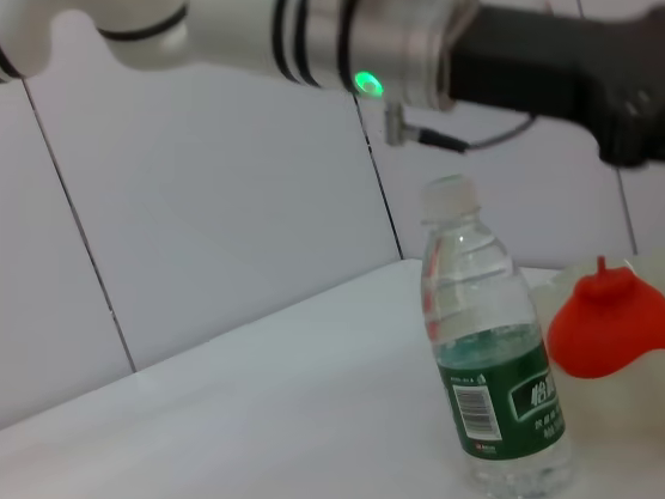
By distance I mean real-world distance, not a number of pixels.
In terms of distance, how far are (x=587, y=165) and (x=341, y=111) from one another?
37.8cm

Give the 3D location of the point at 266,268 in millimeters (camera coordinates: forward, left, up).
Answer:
(947, 87, -25)

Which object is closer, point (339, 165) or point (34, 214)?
point (34, 214)

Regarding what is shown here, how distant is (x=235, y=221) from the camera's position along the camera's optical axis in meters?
0.926

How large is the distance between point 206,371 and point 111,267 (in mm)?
185

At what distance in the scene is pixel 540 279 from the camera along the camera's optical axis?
2.483 ft

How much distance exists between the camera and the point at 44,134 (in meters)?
0.831

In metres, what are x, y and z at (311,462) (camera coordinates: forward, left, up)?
(0.513, 0.015, -0.150)

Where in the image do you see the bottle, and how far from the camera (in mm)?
[493, 365], 379 mm

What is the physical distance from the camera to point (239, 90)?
919mm

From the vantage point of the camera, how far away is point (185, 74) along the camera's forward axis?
2.921 ft

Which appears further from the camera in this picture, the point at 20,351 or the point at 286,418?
the point at 20,351

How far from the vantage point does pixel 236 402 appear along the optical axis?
67.4 centimetres

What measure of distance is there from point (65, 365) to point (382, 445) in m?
0.492

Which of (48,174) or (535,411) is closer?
(535,411)

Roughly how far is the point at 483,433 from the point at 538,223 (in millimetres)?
434

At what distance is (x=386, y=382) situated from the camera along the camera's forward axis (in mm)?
613

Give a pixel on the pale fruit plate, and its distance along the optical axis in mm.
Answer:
(641, 395), 403 mm

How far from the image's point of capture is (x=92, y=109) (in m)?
0.849
